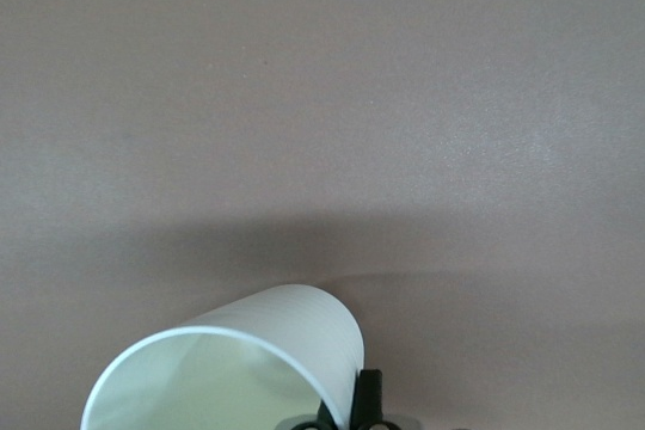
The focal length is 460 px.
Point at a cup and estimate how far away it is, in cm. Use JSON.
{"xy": [256, 363], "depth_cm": 20.7}
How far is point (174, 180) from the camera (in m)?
0.218
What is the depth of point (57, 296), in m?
0.224
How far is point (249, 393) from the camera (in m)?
0.196
